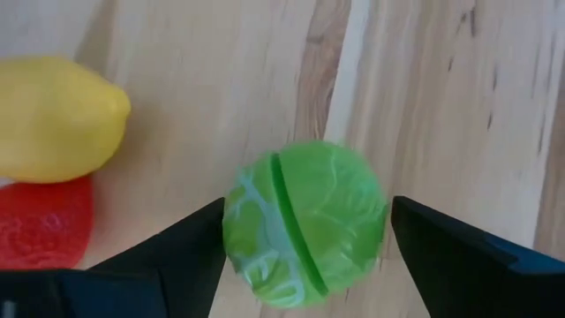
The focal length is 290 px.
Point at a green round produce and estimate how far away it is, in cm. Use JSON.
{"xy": [304, 220], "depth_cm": 8.0}
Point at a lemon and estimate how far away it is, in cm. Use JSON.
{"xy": [54, 119], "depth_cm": 8.7}
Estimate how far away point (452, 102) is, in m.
0.12
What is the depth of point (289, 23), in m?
0.12
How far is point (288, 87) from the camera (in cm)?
11.9
